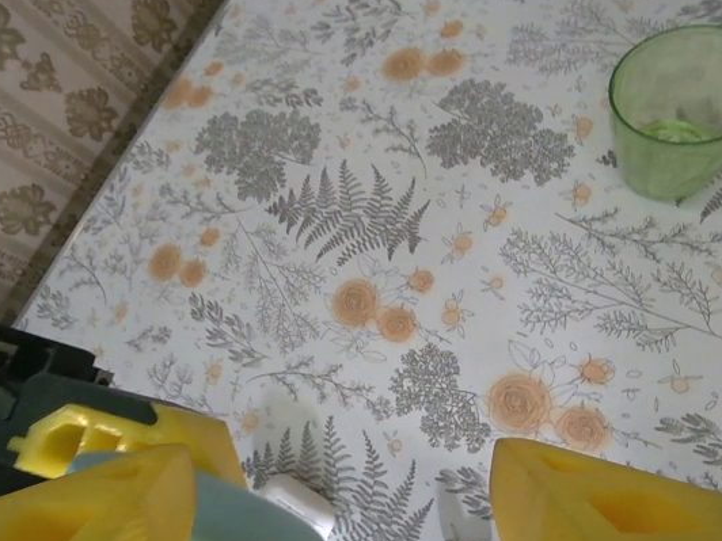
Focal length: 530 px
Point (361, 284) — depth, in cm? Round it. 44
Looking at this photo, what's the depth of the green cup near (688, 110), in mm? 368
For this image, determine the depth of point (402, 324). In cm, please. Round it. 42
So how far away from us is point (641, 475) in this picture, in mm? 76
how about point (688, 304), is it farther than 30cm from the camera yes
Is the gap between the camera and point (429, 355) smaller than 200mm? no
